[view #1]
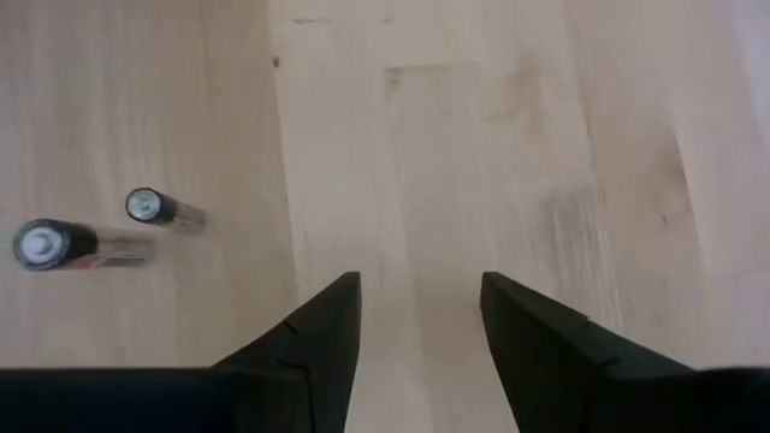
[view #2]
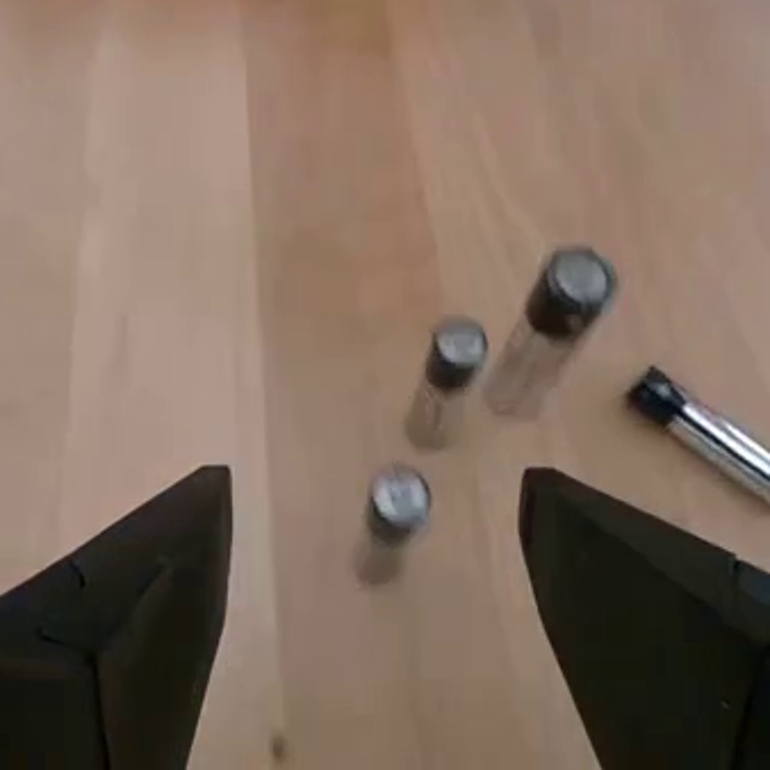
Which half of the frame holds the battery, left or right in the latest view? right
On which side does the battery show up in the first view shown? left
